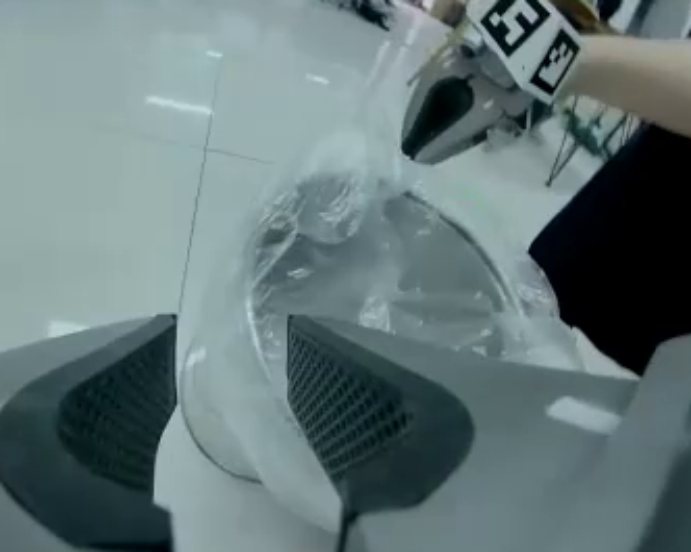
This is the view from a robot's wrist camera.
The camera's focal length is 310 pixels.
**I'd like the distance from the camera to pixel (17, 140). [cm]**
35.5 cm

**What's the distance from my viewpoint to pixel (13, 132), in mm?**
353 mm

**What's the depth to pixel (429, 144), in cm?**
31.7 cm

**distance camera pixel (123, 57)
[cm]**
61.6 cm

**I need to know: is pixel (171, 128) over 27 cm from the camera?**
Yes

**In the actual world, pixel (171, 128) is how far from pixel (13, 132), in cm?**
36.8 cm

